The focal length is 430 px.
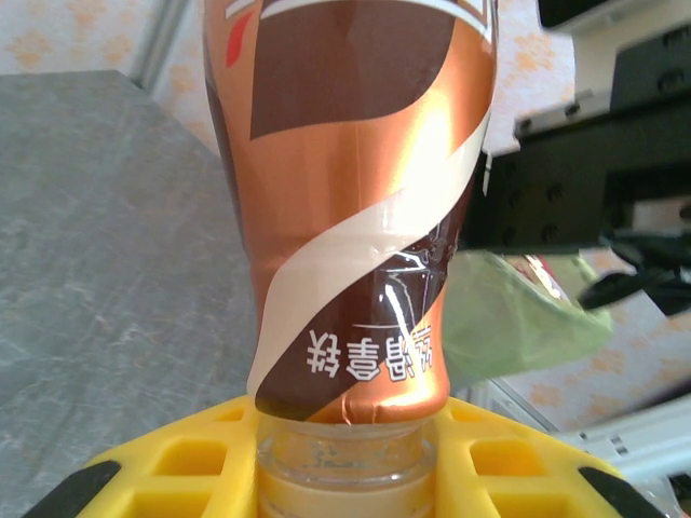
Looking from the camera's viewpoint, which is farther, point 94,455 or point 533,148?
point 94,455

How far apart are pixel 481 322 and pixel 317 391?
1.028ft

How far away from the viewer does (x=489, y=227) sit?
0.17 m

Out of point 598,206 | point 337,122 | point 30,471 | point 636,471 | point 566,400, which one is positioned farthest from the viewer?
point 566,400

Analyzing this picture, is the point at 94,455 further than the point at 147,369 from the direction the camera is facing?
No

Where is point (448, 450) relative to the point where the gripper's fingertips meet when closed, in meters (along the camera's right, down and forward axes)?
(0.016, -0.004, -0.027)

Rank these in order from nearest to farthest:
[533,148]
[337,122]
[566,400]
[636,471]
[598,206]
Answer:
[337,122] < [598,206] < [533,148] < [636,471] < [566,400]

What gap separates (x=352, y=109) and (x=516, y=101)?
60.7cm

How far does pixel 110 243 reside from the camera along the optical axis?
471mm

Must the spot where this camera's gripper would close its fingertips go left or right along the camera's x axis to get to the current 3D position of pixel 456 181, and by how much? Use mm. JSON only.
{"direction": "right", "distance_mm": 17}

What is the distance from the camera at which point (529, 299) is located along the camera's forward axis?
329 mm

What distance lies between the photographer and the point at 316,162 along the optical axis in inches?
2.47

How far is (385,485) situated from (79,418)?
36.5 centimetres

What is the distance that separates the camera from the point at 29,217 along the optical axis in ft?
1.42

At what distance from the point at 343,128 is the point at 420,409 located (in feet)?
0.15

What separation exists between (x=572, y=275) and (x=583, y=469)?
479 millimetres

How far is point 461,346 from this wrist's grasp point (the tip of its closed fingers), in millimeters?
305

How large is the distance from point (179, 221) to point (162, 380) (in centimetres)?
22.8

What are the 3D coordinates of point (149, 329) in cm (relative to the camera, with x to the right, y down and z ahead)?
(-19.4, 7.1, 43.0)

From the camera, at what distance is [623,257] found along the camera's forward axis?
0.508 feet

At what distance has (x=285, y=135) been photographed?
6.4 cm

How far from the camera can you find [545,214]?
15.1 cm

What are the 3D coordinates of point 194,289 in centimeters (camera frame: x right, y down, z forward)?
(-17.1, 3.5, 49.7)

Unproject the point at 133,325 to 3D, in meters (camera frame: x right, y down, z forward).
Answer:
(-0.207, 0.065, 0.422)

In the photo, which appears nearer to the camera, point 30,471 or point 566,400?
point 30,471

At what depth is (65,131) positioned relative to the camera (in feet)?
1.78

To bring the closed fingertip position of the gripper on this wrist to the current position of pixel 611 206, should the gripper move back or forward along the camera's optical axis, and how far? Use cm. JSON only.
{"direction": "forward", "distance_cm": 4.4}
